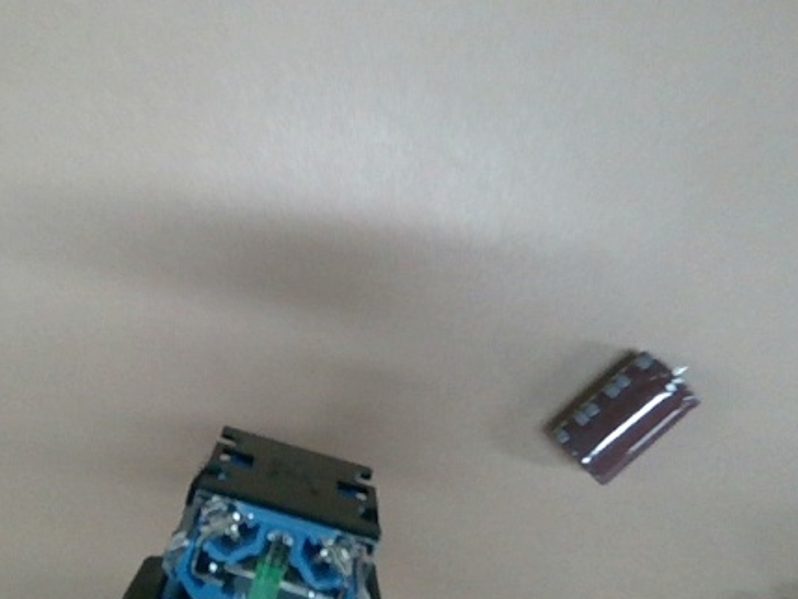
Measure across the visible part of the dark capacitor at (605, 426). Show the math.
Actual size ≈ 5.3 cm
Endpoints: (569, 459), (671, 369)
Size in pixels = sqrt((671 - 569)^2 + (459 - 369)^2) = 136 px
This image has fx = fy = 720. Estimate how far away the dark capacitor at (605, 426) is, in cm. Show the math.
Depth = focal length * actual size / size in pixels = 720 * 5.3 / 136 = 28.1 cm
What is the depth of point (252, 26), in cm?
28.5
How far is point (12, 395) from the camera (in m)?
0.321
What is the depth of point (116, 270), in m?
0.307
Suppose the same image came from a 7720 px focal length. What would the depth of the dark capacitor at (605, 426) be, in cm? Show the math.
Depth = focal length * actual size / size in pixels = 7720 * 5.3 / 136 = 300.9 cm
